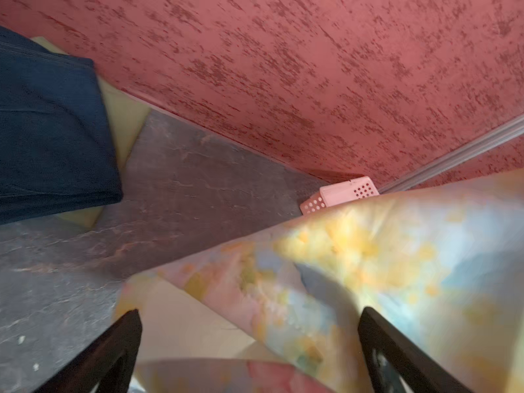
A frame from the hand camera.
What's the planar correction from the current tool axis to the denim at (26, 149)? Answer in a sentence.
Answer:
Relative to where the gripper currently aims, the denim lies 23.8 cm to the left and 2.2 cm up.
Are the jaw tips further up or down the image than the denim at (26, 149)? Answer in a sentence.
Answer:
The jaw tips are further down in the image.
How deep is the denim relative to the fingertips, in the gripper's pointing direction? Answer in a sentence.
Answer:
Along the gripper's pointing direction, the denim lies ahead of the fingertips by 16.8 cm.
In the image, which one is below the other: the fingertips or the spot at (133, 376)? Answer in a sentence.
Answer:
The spot at (133, 376) appears below the fingertips in the image.
